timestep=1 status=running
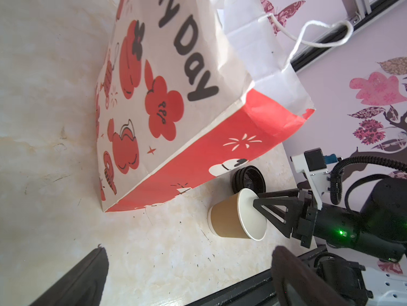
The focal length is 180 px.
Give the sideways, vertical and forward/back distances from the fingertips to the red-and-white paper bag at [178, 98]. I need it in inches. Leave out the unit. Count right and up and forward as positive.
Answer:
(-0.2, 2.6, 2.2)
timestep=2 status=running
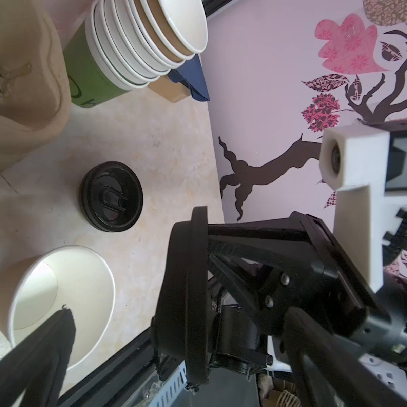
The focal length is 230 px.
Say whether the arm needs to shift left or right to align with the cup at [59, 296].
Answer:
left
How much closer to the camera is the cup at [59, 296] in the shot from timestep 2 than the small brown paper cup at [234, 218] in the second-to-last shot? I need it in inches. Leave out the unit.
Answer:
2.7
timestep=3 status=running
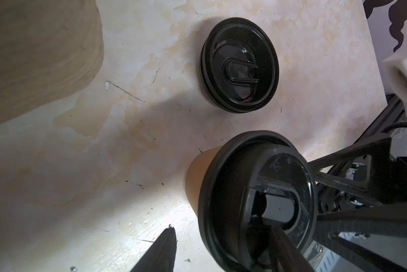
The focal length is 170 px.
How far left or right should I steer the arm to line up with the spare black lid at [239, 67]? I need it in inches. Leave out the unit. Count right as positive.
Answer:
0.9
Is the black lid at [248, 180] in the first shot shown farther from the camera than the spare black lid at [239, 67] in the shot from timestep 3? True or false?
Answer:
true
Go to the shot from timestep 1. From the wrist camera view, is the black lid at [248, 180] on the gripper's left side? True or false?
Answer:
false
